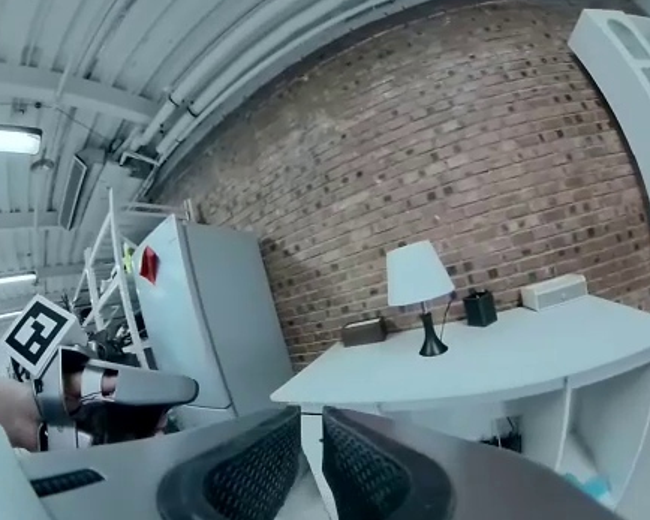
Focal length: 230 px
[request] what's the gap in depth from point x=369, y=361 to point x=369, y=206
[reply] 0.356 metres
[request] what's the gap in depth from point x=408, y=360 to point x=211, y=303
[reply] 0.179 metres
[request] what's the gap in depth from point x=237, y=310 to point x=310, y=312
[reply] 0.267 metres
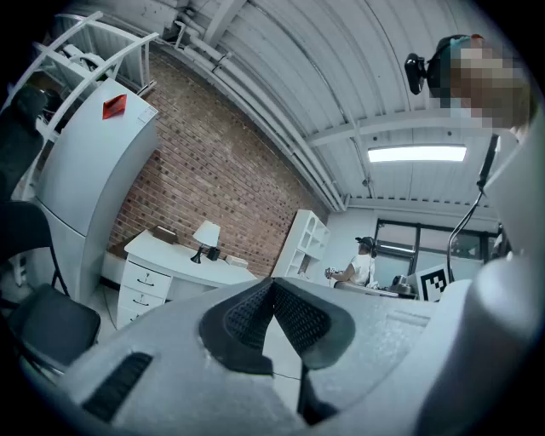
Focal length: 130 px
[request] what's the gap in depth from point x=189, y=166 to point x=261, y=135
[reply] 0.535 metres
